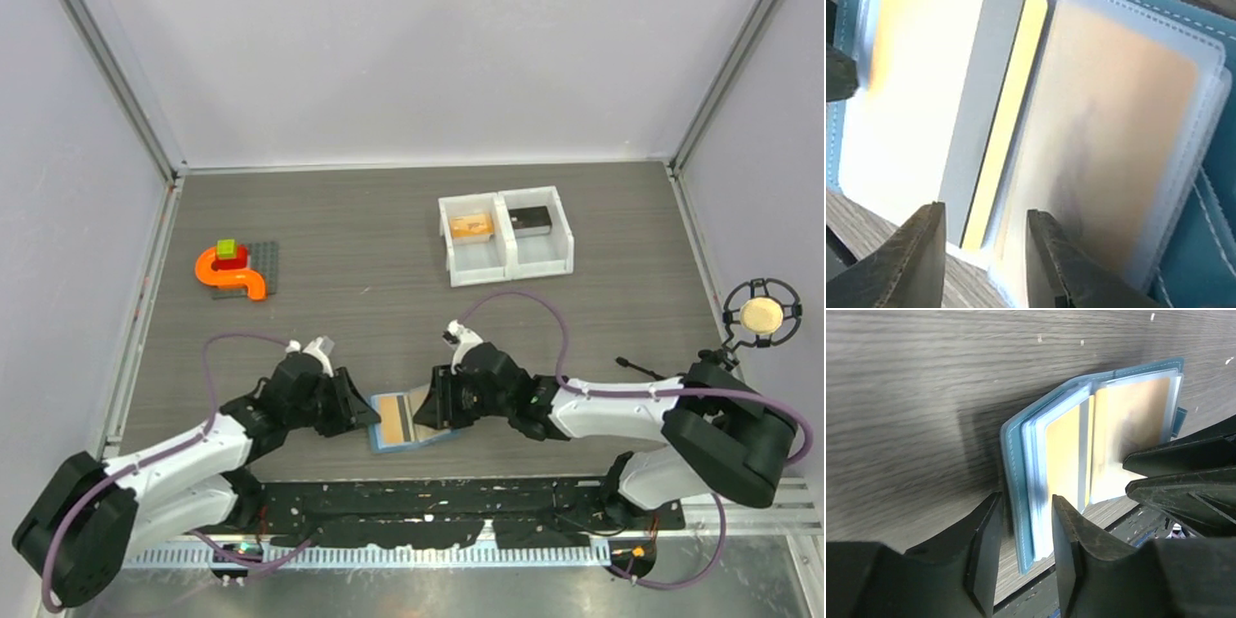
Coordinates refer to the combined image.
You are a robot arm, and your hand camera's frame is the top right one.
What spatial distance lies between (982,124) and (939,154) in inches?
0.79

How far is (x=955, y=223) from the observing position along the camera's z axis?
0.183 metres

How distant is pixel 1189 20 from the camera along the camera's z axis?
5.43 inches

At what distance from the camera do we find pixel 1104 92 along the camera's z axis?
136 millimetres

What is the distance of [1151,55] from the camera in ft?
0.416

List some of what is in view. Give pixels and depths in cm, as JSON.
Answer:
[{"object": "orange-yellow card", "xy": [920, 69], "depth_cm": 17.4}, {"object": "paler orange card", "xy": [1114, 117], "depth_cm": 13.3}]

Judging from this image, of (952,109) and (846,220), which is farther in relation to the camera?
(846,220)

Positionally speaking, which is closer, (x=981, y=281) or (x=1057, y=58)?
(x=1057, y=58)

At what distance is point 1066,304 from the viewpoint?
8.4 centimetres

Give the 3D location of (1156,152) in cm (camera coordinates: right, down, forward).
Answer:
(2.7, 0.0, 12.5)

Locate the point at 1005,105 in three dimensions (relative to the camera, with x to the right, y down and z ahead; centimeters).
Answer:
(-0.7, -1.4, 16.3)

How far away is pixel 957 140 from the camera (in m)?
0.174

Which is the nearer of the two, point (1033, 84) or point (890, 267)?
point (890, 267)

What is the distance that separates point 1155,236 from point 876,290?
63mm

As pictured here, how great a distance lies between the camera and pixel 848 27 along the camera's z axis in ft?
0.608

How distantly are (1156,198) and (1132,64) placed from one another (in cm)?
3.1

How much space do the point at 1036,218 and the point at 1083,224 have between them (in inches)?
0.58

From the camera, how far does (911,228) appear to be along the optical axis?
12.4 centimetres
